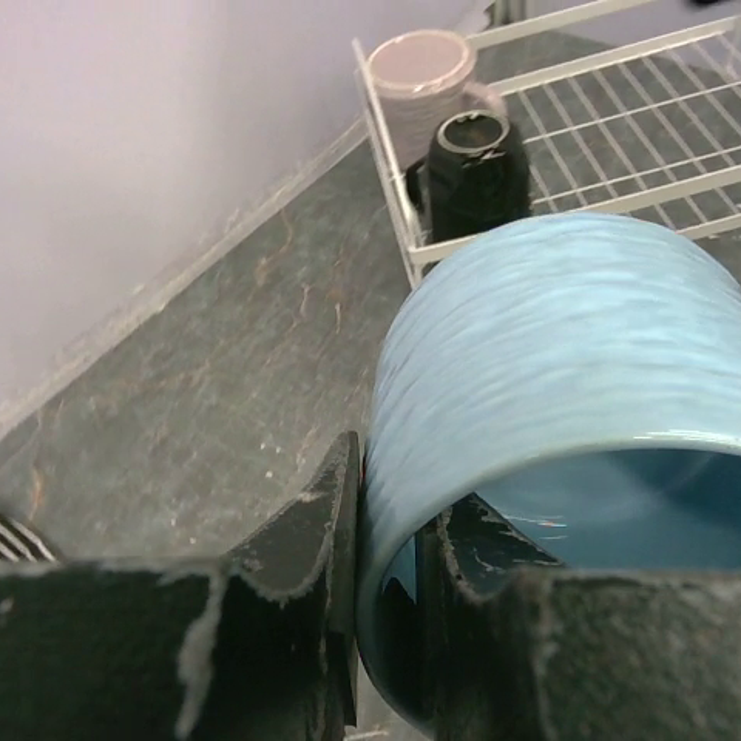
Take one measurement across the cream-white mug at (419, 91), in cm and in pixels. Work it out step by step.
True span ≈ 9.0 cm
Opposite edges: (383, 112), (475, 61)
Span in pixels = √((475 - 383)² + (112 - 61)²) = 105 px
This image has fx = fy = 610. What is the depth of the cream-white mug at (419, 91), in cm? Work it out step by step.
Depth = focal length × true span / span in pixels = 610 × 9.0 / 105 = 52.3 cm
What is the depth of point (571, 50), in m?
0.73
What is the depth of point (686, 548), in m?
0.14
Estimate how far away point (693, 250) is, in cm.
13.0
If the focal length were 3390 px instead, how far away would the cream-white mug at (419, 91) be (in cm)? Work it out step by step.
Depth = focal length × true span / span in pixels = 3390 × 9.0 / 105 = 290.6 cm
